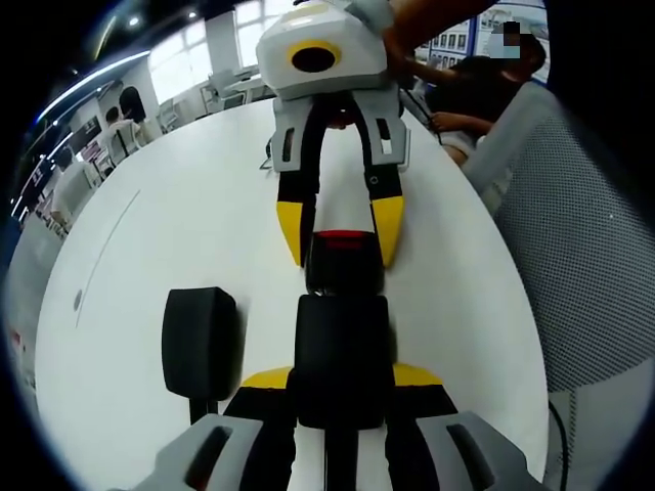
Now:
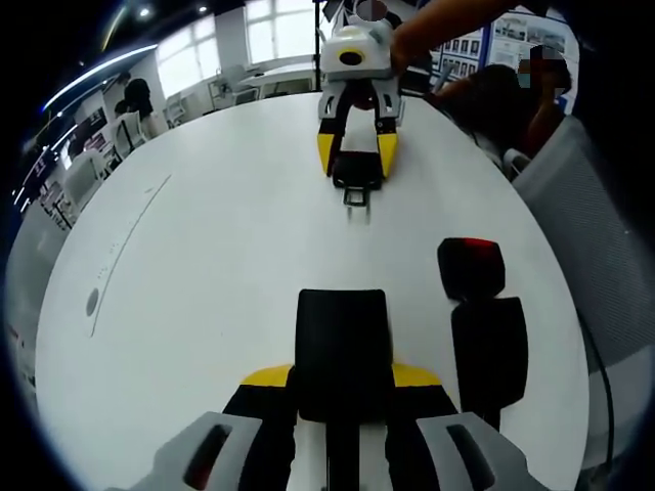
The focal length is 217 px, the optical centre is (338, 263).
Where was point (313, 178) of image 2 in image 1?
[236, 182]
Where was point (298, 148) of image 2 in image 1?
[237, 155]
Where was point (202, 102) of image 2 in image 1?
[194, 107]
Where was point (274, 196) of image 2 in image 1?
[202, 202]
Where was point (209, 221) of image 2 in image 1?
[156, 226]
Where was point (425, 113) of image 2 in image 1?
hidden
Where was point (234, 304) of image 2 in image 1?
[157, 291]
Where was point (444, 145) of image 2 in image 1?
hidden
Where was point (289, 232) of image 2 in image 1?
[202, 232]
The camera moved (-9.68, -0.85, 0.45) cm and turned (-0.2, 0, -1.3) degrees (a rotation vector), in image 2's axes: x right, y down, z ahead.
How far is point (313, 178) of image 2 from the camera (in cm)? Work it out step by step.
Match in image 1: (236, 182)
Lens distortion: too large to triangulate
Estimated depth ≈ 23.0 cm
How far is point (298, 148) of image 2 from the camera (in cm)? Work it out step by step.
Match in image 1: (237, 155)
Lens distortion: too large to triangulate
Estimated depth ≈ 27.6 cm
